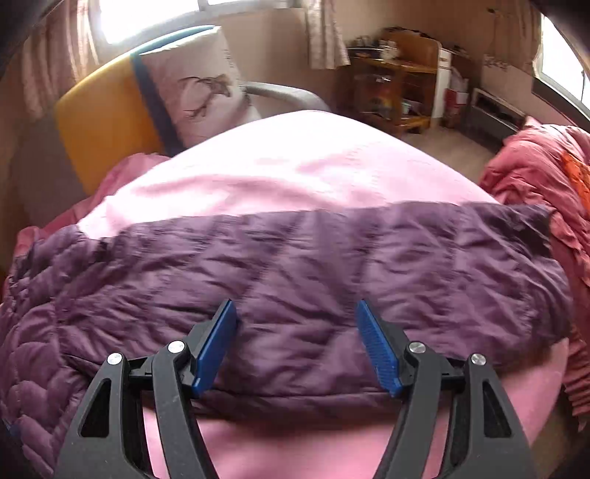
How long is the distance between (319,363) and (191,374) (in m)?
0.079

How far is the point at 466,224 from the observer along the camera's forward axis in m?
0.168

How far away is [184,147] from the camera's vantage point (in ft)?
2.499

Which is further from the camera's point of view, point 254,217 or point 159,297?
point 254,217

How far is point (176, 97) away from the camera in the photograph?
60.0 cm

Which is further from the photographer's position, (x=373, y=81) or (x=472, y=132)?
(x=472, y=132)

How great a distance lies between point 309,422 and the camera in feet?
0.341

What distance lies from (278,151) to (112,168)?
82.5 centimetres

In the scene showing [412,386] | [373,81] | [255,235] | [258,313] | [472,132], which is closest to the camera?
[412,386]

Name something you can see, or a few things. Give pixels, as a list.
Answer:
- coral-red quilt (542,177)

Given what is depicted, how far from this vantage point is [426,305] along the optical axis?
13.2 cm

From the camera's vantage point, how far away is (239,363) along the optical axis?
0.122 metres

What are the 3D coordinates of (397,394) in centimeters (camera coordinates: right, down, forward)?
(3.5, 4.9, 5.9)

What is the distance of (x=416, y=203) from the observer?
191 mm

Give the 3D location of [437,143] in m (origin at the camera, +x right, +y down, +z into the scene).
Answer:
(1.073, -0.778, 1.322)

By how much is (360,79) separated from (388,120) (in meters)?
0.364

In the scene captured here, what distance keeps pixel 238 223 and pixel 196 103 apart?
73.1cm

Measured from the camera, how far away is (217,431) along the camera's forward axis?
0.335 ft
